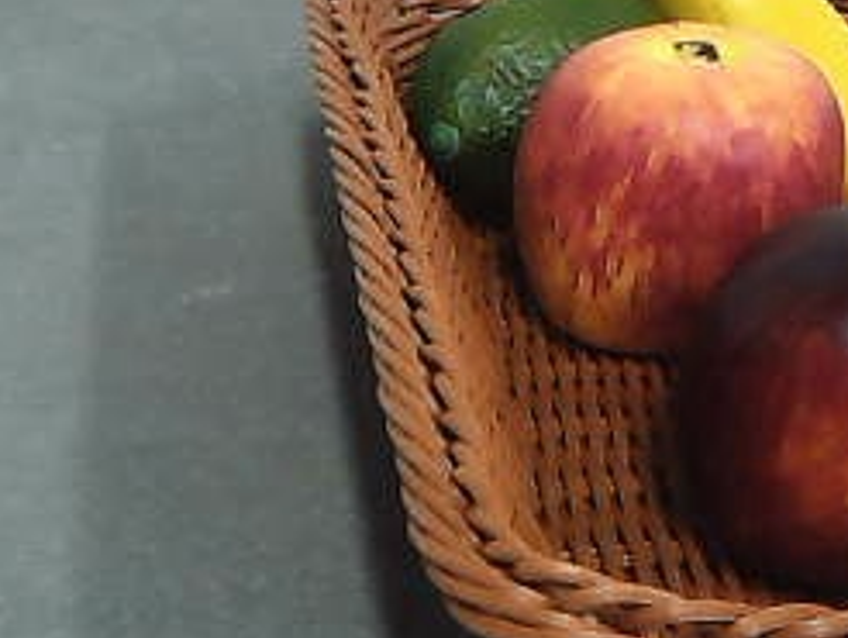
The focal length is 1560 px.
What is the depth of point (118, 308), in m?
0.403
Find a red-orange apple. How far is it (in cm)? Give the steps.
Location: (677, 139)
Edges: (531, 286), (791, 48)
Apparent span = sqrt((791 - 531)**2 + (286 - 48)**2) = 352 px
Physical span ~ 7.4 cm
Distance from the camera = focal length * physical span / apparent span = 1560 * 7.4 / 352 = 32.8 cm
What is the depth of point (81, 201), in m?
0.454
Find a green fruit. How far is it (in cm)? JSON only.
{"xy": [477, 81], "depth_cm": 38.9}
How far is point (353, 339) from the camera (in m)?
0.388
